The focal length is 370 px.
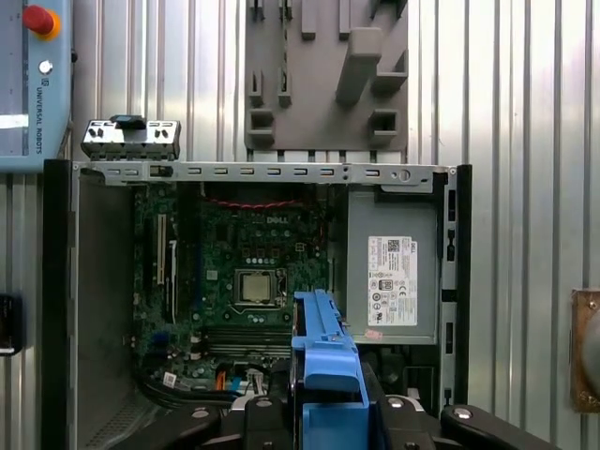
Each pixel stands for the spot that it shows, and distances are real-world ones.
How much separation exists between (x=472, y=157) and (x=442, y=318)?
0.258m

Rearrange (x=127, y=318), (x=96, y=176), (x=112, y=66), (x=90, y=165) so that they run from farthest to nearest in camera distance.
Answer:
(x=112, y=66)
(x=127, y=318)
(x=96, y=176)
(x=90, y=165)

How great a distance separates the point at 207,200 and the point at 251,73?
0.169 metres

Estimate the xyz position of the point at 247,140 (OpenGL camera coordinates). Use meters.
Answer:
(-0.068, 0.114, -0.471)

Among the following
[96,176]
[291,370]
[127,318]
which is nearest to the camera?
[291,370]

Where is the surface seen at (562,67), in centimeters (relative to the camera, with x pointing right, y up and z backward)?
(34.0, 21.1, -47.7)

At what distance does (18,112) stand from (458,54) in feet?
1.822

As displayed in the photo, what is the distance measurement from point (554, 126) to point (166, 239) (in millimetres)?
516

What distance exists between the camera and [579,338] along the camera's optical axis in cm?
46.7

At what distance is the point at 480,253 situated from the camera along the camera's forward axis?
478 millimetres

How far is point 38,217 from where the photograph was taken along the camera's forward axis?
1.577 feet

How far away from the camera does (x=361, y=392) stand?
4.80 inches

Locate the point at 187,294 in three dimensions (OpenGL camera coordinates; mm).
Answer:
(-128, -74, -419)

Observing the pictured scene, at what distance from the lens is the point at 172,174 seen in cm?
30.8

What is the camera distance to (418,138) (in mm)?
478

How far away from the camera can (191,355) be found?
1.453 feet

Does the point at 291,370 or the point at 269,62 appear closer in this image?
the point at 291,370

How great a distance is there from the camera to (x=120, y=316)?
17.09 inches

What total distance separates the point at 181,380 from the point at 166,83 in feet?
1.233

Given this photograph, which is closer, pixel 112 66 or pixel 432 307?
pixel 432 307

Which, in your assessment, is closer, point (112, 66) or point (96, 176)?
point (96, 176)

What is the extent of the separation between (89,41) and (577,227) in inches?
26.85

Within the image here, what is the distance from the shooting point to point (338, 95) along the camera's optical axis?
1.503ft
